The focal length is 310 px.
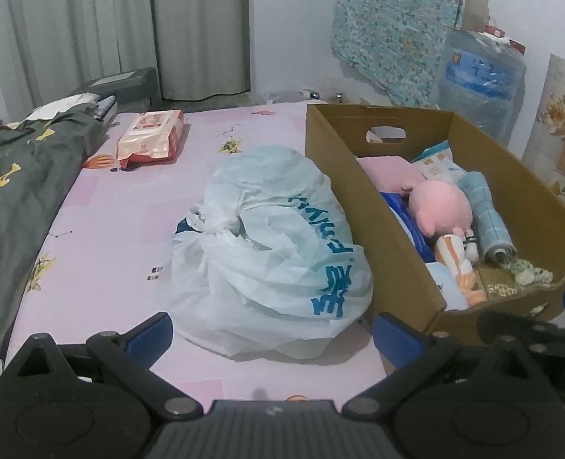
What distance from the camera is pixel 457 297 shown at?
0.814 feet

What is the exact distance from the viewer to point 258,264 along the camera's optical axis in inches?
9.46

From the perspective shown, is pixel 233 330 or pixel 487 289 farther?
pixel 487 289

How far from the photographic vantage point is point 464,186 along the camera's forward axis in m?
0.412

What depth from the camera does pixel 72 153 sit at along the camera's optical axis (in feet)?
1.637

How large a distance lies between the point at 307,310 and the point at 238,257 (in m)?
0.070

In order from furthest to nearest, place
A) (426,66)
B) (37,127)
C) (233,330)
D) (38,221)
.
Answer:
(426,66) → (37,127) → (38,221) → (233,330)

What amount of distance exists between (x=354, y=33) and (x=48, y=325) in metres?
2.024

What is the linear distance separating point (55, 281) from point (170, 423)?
36.8 centimetres

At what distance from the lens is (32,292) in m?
0.290

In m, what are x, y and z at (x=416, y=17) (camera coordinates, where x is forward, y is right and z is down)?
(1.089, 0.621, -0.983)

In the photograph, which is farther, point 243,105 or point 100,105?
point 243,105

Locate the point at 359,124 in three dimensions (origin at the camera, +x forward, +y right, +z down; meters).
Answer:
(0.487, 0.129, -0.176)

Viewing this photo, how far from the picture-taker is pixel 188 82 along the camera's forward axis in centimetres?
225.8

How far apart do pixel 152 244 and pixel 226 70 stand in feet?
7.605

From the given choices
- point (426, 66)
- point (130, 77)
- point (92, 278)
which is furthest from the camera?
point (130, 77)

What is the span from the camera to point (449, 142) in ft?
1.684

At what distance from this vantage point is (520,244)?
0.365 meters

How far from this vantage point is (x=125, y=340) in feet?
0.301

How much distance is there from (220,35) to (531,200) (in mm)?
2419

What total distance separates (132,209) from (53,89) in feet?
8.430

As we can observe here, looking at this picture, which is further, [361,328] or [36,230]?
[36,230]

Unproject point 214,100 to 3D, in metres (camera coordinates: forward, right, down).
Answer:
(2.332, -0.545, -1.055)
